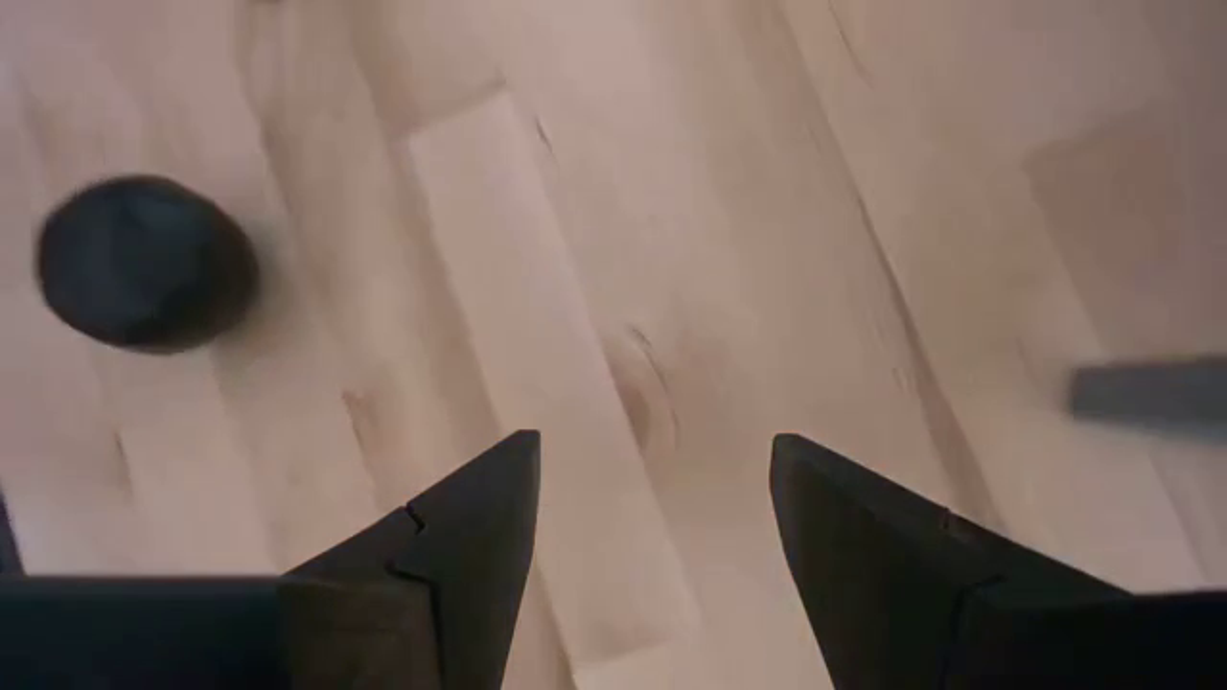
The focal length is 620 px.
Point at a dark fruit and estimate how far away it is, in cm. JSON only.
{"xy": [146, 263], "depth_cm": 18.1}
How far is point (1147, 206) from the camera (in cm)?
17.6
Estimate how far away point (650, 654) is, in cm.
19.4
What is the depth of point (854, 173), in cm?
19.0
